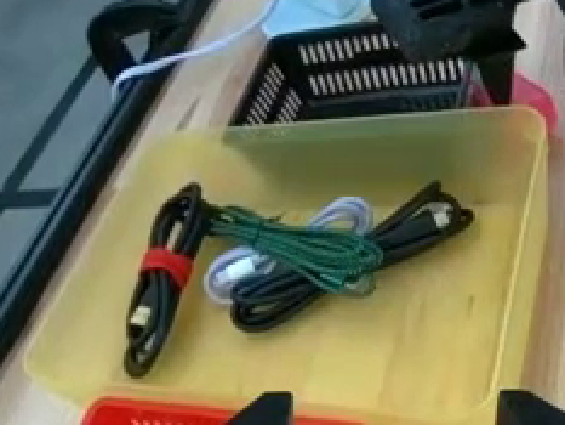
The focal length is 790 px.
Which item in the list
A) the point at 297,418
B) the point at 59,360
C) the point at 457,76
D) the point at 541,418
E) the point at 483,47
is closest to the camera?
the point at 541,418

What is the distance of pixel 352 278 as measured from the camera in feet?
1.364

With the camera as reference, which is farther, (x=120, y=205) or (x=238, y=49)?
(x=238, y=49)

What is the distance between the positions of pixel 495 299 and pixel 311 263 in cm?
10.1

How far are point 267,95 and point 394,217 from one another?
147 mm

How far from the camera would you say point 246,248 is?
47.8 centimetres

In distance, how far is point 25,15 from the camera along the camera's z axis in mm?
3094

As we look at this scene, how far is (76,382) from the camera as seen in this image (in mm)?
429

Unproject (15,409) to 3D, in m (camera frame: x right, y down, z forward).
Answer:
(-0.165, 0.123, 0.488)

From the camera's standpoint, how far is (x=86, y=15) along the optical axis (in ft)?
9.445

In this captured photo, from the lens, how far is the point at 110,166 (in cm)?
62.9

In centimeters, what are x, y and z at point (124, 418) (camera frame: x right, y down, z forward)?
(-7.8, 10.2, 38.5)

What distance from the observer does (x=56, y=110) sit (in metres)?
2.496

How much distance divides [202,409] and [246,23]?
17.03 inches

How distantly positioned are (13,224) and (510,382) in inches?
77.63

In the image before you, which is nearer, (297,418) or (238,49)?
(297,418)

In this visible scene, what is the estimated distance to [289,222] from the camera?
505 millimetres

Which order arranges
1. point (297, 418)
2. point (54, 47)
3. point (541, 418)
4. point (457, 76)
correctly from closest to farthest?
point (541, 418) → point (297, 418) → point (457, 76) → point (54, 47)

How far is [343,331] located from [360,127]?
4.53 inches

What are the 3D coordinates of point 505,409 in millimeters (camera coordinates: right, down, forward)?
(29, 25, 98)

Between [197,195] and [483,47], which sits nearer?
[483,47]

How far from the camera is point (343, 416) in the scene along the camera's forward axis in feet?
1.093

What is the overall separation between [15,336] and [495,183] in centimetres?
32.9
